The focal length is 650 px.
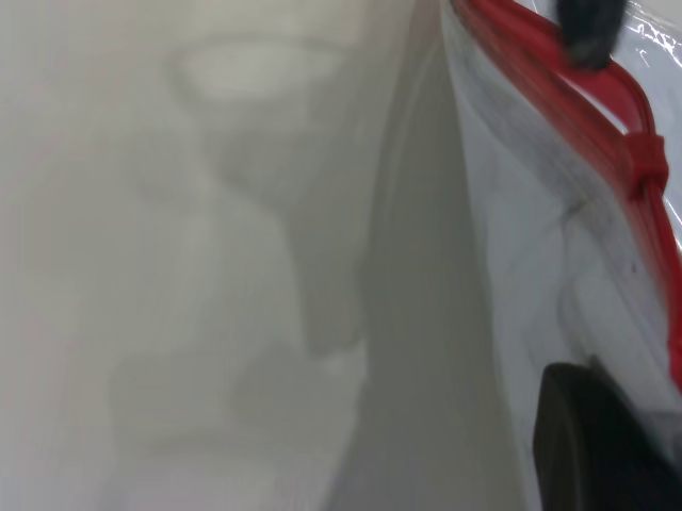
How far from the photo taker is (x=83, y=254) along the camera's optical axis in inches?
9.31

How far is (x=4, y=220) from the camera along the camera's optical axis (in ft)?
0.778

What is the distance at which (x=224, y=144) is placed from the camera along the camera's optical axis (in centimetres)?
26.9

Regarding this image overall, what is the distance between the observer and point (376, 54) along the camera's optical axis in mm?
305

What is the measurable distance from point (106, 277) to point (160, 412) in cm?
5.4

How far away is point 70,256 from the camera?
0.235 m

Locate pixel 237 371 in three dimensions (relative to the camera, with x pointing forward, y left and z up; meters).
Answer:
(0.226, 0.038, -0.037)

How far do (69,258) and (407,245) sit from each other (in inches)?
4.99

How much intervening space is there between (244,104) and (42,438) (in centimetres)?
15.2

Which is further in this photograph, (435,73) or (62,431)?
(435,73)

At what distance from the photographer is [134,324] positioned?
22.8cm

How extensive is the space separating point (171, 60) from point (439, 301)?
15.5cm

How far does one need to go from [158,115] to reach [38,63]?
0.175ft

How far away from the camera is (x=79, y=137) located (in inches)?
10.15

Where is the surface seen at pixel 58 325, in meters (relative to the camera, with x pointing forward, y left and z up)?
(0.223, 0.098, -0.021)

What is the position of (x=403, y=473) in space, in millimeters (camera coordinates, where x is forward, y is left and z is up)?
(218, -18, -70)

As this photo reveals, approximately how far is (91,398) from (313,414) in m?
0.073

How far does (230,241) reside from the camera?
250mm

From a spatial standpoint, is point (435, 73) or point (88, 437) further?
point (435, 73)

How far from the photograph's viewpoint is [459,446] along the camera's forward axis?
229 millimetres
